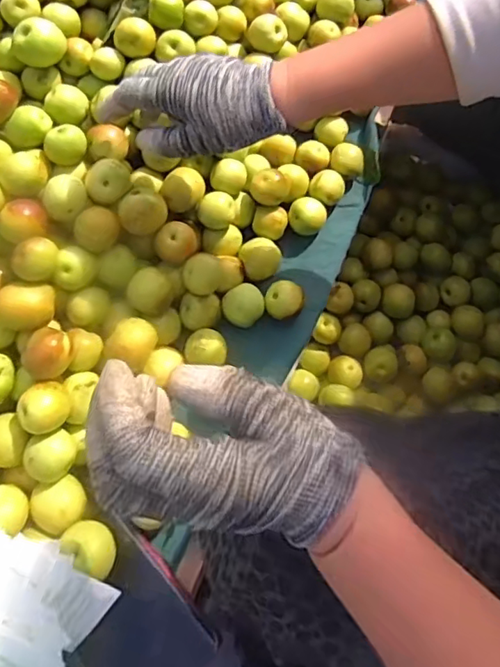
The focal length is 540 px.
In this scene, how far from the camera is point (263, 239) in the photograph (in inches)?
19.79

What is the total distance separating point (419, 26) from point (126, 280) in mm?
313

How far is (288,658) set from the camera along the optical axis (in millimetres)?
397

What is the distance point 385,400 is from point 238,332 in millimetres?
222

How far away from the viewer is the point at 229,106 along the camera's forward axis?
33.3 centimetres

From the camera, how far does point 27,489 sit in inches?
18.33

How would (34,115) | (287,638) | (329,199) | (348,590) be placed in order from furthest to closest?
(329,199)
(34,115)
(287,638)
(348,590)

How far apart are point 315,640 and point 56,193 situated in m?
0.344

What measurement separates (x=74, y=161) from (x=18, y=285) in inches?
4.42

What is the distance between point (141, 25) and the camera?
0.428 meters

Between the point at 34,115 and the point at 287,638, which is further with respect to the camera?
the point at 34,115

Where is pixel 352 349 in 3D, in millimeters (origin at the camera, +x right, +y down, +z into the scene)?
(118, 3, 661)

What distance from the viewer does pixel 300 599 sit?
368mm

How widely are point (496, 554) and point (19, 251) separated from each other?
374 millimetres

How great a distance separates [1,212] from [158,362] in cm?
17.4

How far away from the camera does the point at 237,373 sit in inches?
11.06

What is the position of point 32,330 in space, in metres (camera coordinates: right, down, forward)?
(-0.170, -0.012, 0.442)

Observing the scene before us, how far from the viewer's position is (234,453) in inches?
10.87

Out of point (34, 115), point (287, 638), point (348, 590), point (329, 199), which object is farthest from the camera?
point (329, 199)

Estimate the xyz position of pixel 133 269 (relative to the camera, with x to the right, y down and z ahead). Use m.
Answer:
(-0.102, -0.064, 0.476)

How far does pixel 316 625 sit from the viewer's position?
1.224 ft

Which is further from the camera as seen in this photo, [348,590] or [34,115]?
[34,115]

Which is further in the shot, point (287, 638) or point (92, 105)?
point (92, 105)
